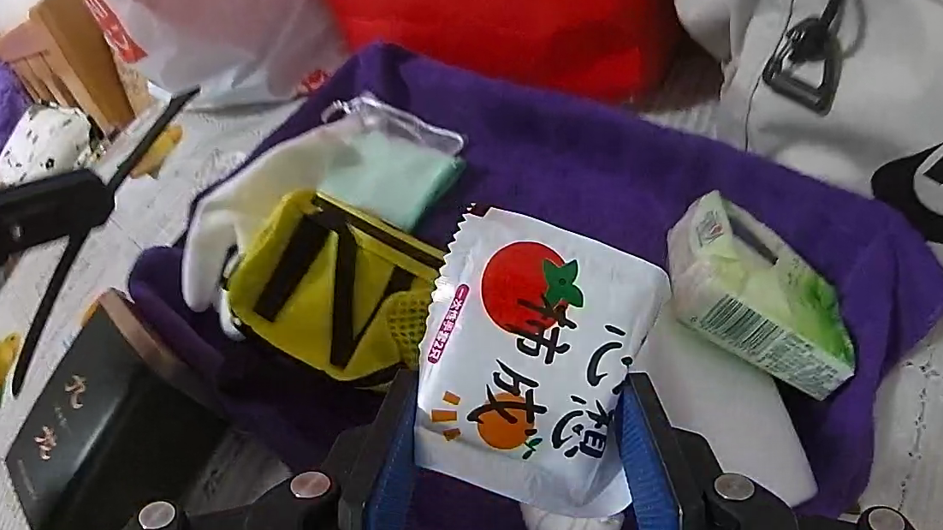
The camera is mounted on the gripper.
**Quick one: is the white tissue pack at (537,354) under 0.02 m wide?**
no

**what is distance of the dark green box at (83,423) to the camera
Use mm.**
~159 mm

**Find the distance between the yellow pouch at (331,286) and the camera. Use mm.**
~221 mm

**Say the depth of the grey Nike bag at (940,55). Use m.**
~0.142 m

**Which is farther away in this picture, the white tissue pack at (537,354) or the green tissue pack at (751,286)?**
the green tissue pack

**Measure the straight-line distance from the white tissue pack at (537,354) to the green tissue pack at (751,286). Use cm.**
~7.9 cm

